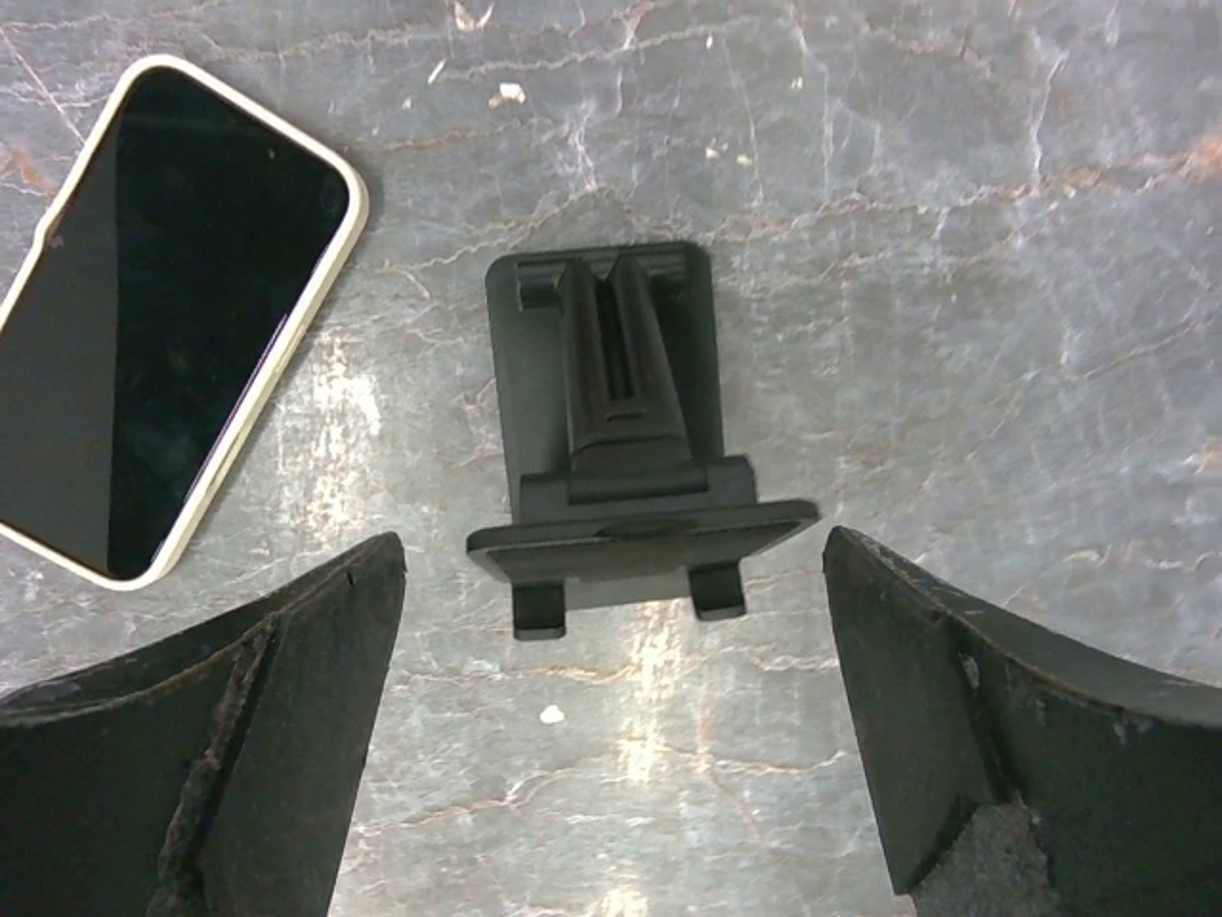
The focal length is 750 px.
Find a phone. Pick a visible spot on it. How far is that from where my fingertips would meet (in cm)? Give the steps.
Where the fingertips would meet: pixel (613, 555), depth: about 14.9 cm
Phone: pixel (197, 234), depth: about 21.8 cm
Ahead = object depth - fingertip depth = 21.8 - 14.9 = 6.9 cm
Right of the fingertips: about -12.3 cm
Down from the fingertips: about -8.6 cm
Total distance = sqrt(ahead^2 + right^2 + down^2) = sqrt(6.9^2 + (-12.3)^2 + (-8.6)^2) = 16.5 cm
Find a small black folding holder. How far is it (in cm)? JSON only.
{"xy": [634, 511], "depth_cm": 13.9}
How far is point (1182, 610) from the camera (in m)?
0.268
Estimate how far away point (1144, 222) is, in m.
0.247
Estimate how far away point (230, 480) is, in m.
0.239
